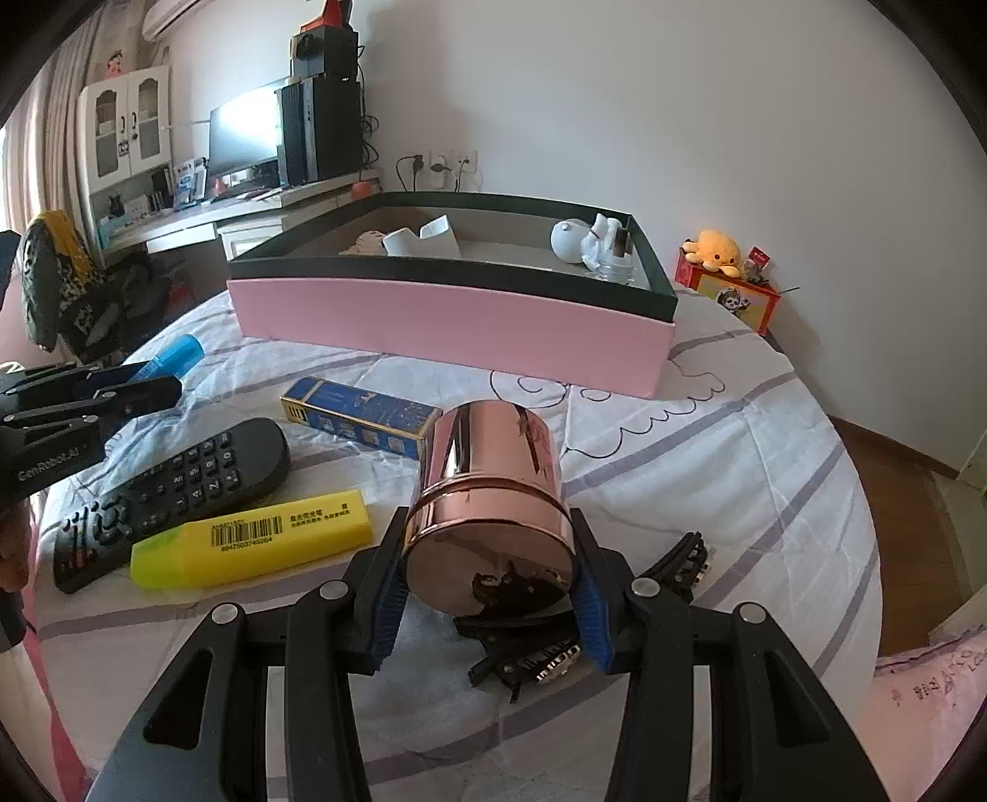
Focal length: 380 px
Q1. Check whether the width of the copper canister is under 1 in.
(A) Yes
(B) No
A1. B

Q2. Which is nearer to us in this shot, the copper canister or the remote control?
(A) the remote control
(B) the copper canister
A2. B

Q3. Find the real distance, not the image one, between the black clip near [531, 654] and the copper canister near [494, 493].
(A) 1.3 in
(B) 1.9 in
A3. B

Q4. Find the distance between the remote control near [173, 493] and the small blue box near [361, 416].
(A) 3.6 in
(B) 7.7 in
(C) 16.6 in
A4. A

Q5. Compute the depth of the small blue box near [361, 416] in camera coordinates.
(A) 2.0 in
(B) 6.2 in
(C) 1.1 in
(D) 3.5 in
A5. B

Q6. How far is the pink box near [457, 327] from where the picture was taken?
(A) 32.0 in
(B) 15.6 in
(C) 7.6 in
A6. C

